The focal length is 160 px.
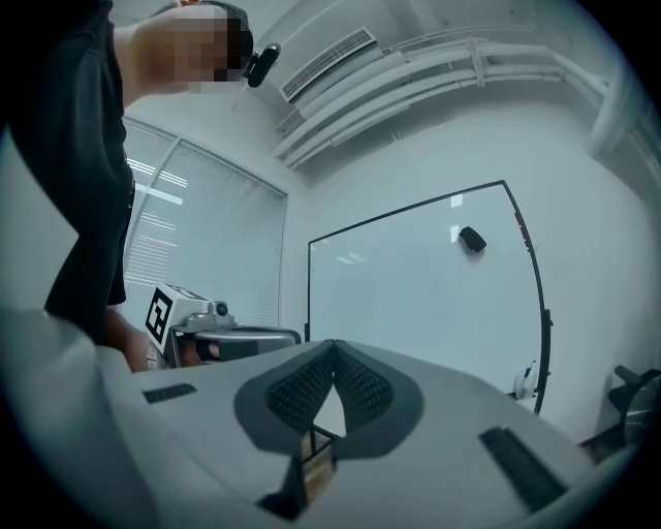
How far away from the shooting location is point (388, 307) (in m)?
0.707

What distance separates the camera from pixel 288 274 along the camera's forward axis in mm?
1386

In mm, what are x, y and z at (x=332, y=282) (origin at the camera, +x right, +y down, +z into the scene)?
(0, 114, 942)

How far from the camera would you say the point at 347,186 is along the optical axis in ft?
4.716

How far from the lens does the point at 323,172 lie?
1.714 metres

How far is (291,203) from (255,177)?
1.462ft

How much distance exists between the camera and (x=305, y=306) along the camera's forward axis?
146.8 cm

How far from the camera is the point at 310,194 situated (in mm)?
1772

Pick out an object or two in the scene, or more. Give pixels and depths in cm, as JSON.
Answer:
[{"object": "whiteboard", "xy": [414, 301], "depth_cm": 64.1}, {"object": "eraser", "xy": [473, 240], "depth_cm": 49.6}]

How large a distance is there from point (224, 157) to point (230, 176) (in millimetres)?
179

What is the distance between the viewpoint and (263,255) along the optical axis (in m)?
1.231

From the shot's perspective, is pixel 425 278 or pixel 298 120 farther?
pixel 298 120

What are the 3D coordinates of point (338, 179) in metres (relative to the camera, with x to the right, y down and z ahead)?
(0.066, -0.898, 1.535)

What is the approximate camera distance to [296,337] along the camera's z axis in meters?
0.144

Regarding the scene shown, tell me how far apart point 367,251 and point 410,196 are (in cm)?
61.0

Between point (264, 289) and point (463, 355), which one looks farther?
point (264, 289)

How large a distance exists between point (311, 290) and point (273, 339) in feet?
2.993

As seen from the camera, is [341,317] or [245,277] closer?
[341,317]
